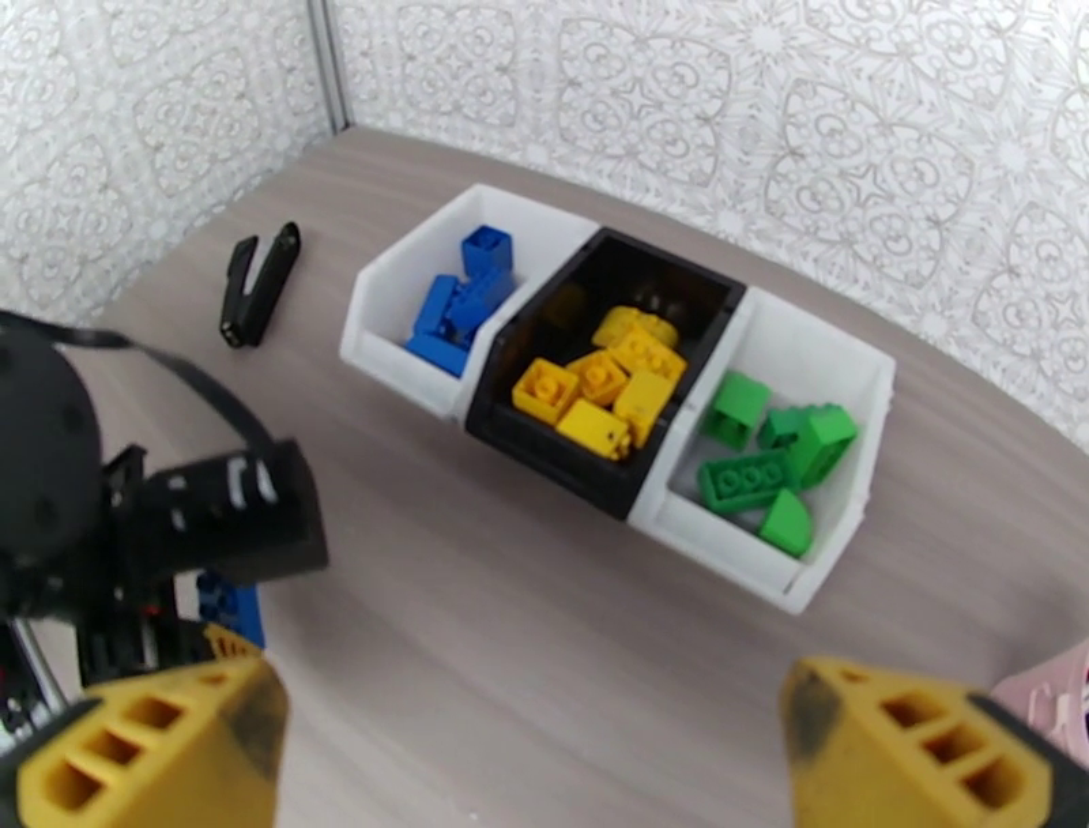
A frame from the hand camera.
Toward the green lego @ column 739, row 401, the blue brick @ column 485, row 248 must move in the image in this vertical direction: down.
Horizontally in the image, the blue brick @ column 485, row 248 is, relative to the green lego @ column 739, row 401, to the left.
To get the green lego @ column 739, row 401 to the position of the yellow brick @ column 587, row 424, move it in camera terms 106 mm left, 15 mm down and 8 mm back.
